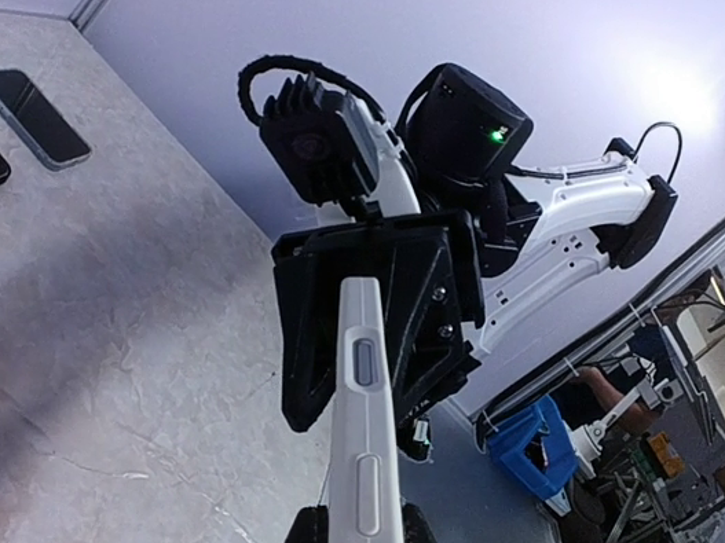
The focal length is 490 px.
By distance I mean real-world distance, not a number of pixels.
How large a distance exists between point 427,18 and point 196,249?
18.29 inches

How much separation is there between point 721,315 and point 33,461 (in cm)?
91.3

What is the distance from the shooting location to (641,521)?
9.646 ft

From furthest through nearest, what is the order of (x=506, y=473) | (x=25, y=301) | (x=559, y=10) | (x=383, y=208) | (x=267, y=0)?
(x=506, y=473) > (x=267, y=0) > (x=559, y=10) > (x=25, y=301) > (x=383, y=208)

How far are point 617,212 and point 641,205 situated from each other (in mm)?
42

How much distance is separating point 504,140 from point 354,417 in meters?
0.213

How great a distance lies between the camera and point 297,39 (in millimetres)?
676

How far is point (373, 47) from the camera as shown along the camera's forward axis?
2.196ft

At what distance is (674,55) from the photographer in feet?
2.001

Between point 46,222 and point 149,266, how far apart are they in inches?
4.46

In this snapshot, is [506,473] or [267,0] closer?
[267,0]

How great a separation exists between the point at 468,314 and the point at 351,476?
16.0cm

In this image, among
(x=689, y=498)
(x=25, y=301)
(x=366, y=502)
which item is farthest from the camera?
(x=689, y=498)

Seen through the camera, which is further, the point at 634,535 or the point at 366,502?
the point at 634,535

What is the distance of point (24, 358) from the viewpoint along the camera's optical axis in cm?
26.5

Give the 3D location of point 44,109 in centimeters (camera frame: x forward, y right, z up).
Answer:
(42.7, -34.1, 17.8)

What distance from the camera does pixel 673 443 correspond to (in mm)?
3208

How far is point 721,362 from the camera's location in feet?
13.241

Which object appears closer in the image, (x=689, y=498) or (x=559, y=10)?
(x=559, y=10)

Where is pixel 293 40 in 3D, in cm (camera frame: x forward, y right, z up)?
(67.7, -10.2, 35.1)

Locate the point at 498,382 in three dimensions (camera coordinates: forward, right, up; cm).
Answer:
(82.3, 24.1, -19.6)

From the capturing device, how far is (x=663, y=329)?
2.210ft

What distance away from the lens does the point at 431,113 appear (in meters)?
0.269
